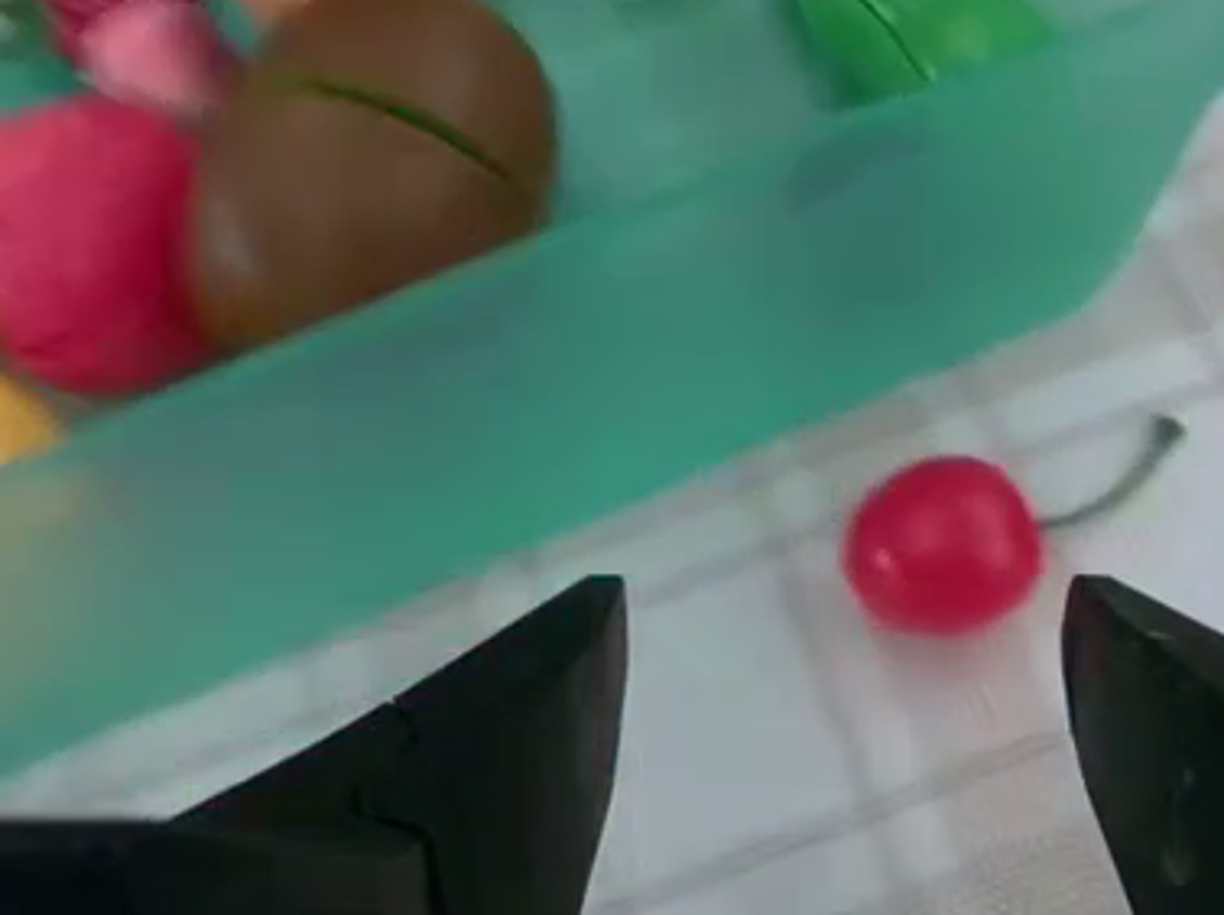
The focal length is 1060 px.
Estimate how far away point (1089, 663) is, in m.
0.098
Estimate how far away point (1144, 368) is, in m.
0.161
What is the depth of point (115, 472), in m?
0.104
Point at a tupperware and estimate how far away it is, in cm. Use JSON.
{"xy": [806, 241], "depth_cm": 11.8}
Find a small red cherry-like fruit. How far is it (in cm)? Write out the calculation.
Position in the image: (946, 540)
Endpoints: (845, 546), (1040, 546)
Size in the image = 1040 - 845 = 195 px
Real size: about 2.5 cm
Depth = focal length * real size / size in the image = 1060 * 2.5 / 195 = 13.6 cm
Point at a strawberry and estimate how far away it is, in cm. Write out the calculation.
Position in the image: (73, 193)
Endpoints: (60, 103), (82, 391)
Size in the image = sqrt((82 - 60)^2 + (391 - 103)^2) = 289 px
Real size: about 4.4 cm
Depth = focal length * real size / size in the image = 1060 * 4.4 / 289 = 16.1 cm
